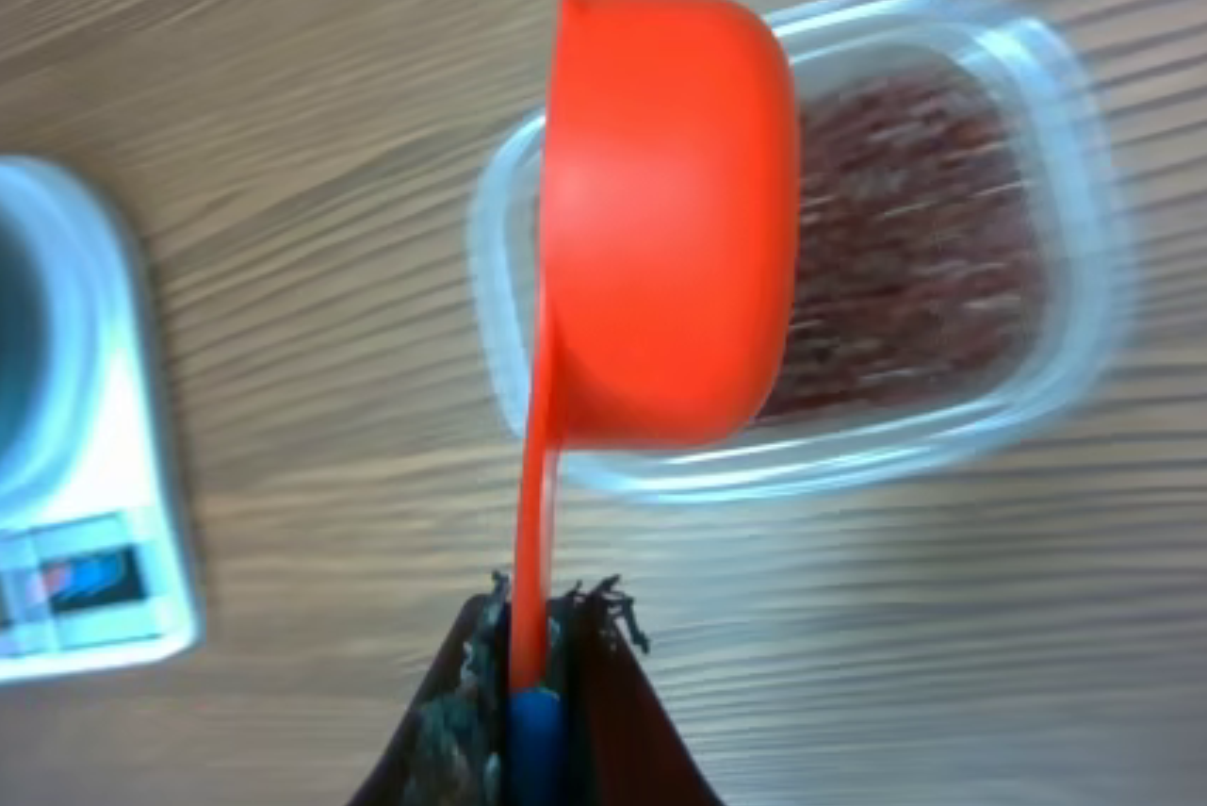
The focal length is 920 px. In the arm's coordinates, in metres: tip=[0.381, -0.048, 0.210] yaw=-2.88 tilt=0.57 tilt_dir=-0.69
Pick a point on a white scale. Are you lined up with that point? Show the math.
White scale: at (38, 586)
Where the gripper would land: (792, 443)
Offset right in the image ≈ -0.310 m
Offset up in the image ≈ -0.076 m
Image right, in the arm's axes = (cos(yaw), sin(yaw)) = (cos(-2.88), sin(-2.88)) = (-0.966, -0.259)
Image up, in the arm's axes = (-sin(yaw), cos(yaw)) = (0.259, -0.966)
Move = offset right · image right + offset up · image up = -0.310 · (-0.966, -0.259) + (-0.076) · (0.259, -0.966) = (0.280, 0.154) m
Target = tip + move = (0.381, -0.048) + (0.280, 0.154) = (0.661, 0.106) m
Distance to move = √(0.280² + 0.154²) = 0.320 m
Lined up (within 0.02 m)? 0.320 ≥ 0.02, so no
